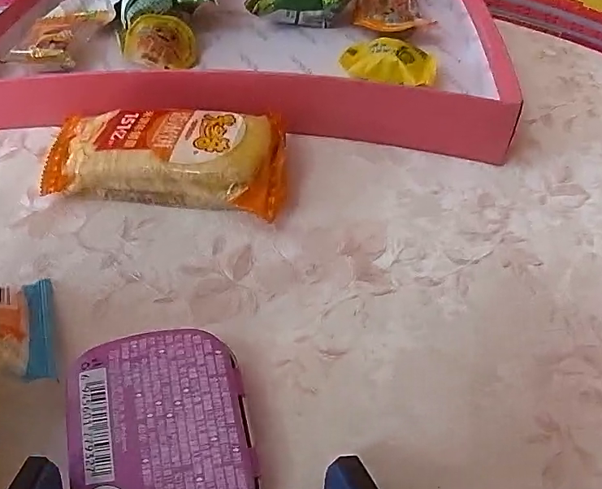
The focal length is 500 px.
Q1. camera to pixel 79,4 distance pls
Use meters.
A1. roughly 0.274 meters

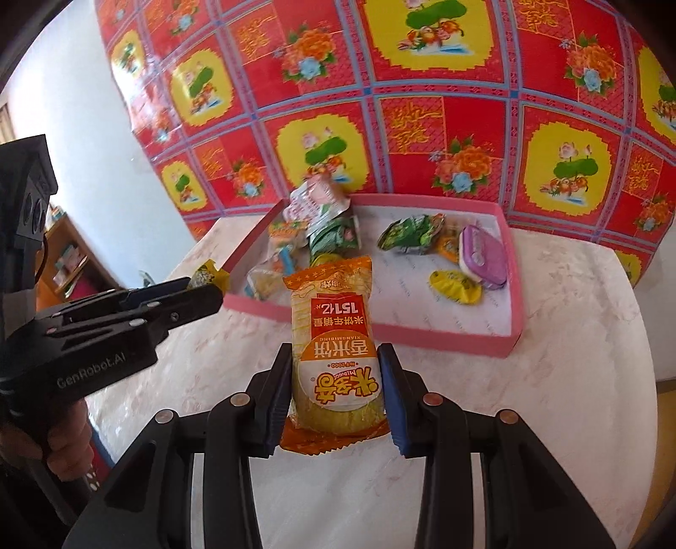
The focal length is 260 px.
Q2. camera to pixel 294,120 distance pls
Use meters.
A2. roughly 0.260 meters

